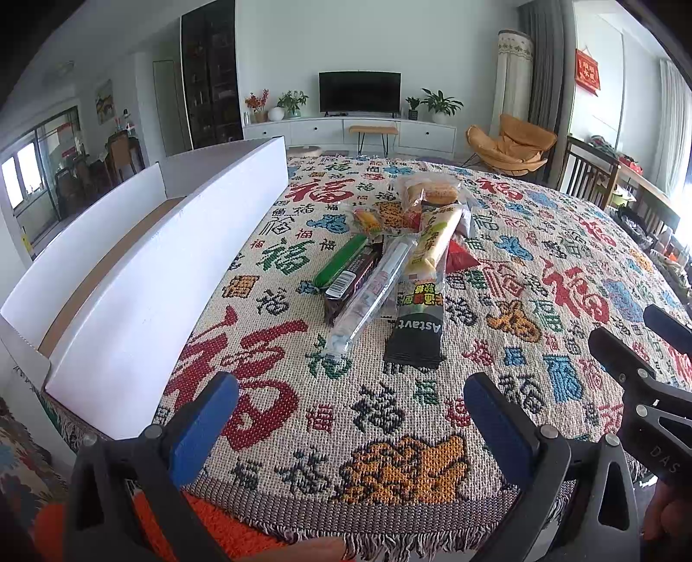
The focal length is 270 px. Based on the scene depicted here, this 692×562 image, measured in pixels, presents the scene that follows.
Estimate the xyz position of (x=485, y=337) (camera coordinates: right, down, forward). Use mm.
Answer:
(120, 35, 214)

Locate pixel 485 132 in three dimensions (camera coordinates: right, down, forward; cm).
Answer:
(149.7, -182.3, 223.7)

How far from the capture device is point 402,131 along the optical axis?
2339mm

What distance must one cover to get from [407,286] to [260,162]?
271 millimetres

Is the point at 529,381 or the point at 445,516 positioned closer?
the point at 445,516

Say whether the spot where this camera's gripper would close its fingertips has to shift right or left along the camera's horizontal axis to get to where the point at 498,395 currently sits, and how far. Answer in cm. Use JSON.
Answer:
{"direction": "right", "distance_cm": 5.5}

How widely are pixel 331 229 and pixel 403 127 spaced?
2.639 m

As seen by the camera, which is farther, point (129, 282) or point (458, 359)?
point (458, 359)

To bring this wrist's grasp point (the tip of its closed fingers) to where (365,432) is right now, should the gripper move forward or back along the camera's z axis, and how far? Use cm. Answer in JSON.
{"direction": "forward", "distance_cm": 2.9}

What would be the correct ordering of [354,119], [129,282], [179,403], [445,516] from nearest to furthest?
[445,516]
[129,282]
[179,403]
[354,119]

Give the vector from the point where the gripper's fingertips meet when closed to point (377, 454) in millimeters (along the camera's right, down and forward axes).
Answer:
(18, 65, 18)

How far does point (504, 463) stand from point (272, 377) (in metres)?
0.166

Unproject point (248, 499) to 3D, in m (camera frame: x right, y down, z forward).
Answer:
(-0.062, 0.125, 0.121)

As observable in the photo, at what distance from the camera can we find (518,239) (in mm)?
340

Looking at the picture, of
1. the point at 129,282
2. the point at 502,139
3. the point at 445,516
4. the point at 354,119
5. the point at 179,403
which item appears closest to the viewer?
the point at 445,516

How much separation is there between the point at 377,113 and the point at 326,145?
0.672 meters

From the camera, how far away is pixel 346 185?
0.464 m

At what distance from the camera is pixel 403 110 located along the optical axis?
2.299 m

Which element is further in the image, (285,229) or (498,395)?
(285,229)

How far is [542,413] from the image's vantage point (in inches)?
6.10

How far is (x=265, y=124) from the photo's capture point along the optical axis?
242.1 centimetres

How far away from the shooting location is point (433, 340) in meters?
0.199

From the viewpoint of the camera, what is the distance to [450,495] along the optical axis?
0.404ft

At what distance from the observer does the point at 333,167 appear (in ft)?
1.831

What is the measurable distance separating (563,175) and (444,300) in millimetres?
2571

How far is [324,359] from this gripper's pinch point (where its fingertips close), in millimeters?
76

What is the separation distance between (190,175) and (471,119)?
2.931 m
